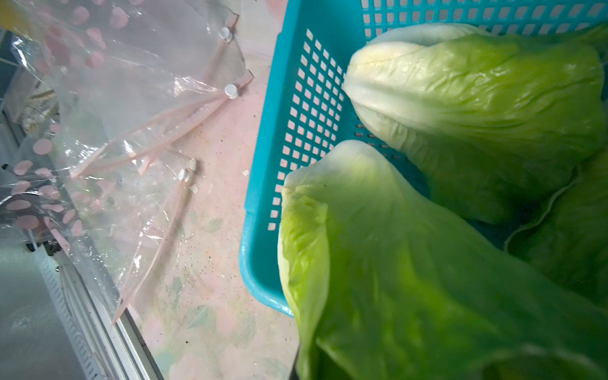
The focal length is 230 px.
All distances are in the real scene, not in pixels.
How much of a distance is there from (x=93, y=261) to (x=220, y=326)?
29.7 cm

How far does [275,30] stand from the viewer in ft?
1.08

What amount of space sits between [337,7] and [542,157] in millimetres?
186

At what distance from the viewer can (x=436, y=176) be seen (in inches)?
7.17

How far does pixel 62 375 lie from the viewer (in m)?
0.45

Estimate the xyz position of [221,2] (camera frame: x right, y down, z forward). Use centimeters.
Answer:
(-12.3, -26.6, 37.0)

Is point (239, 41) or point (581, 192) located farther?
point (239, 41)

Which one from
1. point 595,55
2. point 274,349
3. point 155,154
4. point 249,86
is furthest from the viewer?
point 155,154

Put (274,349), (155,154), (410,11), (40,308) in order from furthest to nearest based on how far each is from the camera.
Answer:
1. (40,308)
2. (155,154)
3. (274,349)
4. (410,11)

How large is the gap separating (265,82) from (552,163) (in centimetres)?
30.4

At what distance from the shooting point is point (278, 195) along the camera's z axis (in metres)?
0.20

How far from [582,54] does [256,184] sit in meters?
0.22

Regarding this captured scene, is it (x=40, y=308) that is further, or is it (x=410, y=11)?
(x=40, y=308)

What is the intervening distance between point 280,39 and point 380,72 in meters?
0.08

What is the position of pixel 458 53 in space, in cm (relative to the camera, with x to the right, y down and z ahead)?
(10.4, -8.5, 15.3)

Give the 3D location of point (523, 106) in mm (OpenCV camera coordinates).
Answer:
(133, -47, 135)

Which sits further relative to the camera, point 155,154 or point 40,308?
point 40,308

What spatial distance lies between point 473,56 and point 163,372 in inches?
20.06

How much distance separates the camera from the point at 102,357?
416mm

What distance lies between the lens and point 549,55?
0.13 m

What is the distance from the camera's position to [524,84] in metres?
0.13

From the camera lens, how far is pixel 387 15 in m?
0.20

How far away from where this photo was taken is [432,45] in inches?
6.91
